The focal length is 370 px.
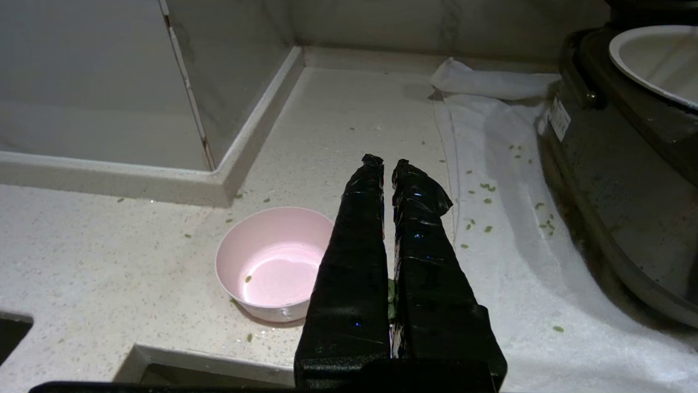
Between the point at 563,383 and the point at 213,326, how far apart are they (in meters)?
0.30

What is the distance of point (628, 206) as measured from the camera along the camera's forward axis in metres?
0.31

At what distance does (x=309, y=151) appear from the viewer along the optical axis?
527 millimetres

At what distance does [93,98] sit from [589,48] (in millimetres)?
514

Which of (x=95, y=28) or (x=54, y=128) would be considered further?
(x=54, y=128)

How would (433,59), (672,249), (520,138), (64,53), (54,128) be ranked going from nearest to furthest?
(672,249) → (64,53) → (54,128) → (520,138) → (433,59)

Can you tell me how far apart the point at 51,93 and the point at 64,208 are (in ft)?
0.45

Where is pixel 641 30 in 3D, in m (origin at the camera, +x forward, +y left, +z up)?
(0.426, -0.335, 0.190)

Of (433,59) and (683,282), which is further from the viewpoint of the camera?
(433,59)

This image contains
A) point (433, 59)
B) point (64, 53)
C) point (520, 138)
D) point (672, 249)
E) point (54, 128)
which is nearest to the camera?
point (672, 249)

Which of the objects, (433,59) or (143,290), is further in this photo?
(433,59)

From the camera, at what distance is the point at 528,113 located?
0.59 meters

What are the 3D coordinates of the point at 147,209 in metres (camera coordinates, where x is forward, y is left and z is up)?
(0.431, 0.236, -0.016)

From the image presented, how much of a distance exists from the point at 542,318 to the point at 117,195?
484mm

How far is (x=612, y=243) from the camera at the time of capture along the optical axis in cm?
32.4

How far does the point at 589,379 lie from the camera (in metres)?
0.29

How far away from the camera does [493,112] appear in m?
0.59

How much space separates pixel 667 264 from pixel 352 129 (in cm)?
40.5

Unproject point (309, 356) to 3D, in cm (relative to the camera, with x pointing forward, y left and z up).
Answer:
(6.9, 0.7, -3.0)

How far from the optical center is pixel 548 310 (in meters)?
0.34

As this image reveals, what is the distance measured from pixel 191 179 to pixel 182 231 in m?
0.06

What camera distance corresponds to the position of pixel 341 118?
0.59 m

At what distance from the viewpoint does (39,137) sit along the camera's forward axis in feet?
1.38
